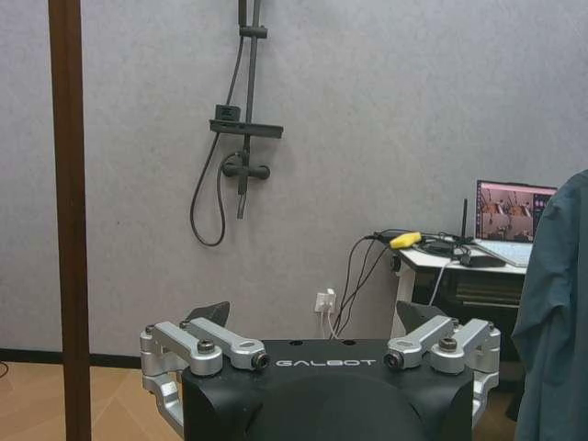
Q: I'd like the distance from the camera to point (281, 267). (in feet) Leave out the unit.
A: 5.3
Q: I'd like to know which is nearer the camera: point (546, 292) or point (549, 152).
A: point (546, 292)
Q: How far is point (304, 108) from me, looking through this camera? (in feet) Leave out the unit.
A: 4.9
